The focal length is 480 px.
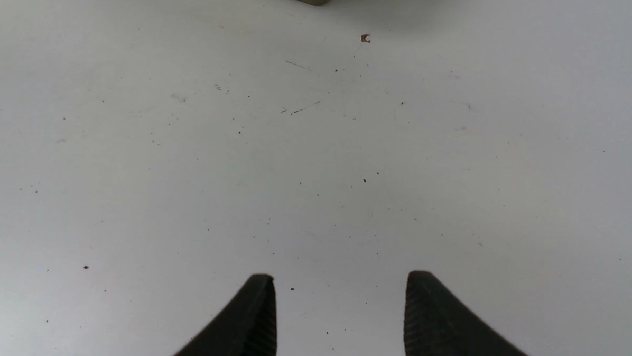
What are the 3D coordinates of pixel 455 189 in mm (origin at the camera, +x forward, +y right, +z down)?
(323, 94, 8)

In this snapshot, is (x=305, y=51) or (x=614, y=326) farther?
(x=305, y=51)

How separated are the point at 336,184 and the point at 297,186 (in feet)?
0.088

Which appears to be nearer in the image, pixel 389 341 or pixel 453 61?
pixel 389 341

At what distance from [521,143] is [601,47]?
0.138m

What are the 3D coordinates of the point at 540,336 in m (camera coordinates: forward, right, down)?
(0.272, 0.128, 0.090)

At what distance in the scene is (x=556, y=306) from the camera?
0.281 metres

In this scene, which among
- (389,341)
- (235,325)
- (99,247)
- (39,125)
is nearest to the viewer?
(235,325)

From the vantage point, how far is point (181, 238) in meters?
0.299

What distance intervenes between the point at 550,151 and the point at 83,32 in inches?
14.69

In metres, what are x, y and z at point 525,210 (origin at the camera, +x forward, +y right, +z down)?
(0.315, 0.139, 0.022)

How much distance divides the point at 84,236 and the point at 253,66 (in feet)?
0.573

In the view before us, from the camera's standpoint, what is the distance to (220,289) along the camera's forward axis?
0.282m

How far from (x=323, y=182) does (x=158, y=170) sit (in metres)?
0.111

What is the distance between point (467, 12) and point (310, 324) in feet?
1.003

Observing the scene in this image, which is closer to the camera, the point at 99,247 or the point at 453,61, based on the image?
the point at 99,247

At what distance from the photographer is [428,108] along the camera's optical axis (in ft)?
1.185

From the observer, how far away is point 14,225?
301 millimetres

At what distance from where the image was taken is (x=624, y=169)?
0.336m

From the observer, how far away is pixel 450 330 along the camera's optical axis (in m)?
0.085

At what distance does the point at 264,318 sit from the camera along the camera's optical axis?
0.101m

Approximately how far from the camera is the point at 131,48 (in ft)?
1.268

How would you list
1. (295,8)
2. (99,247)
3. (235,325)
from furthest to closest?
(295,8) → (99,247) → (235,325)
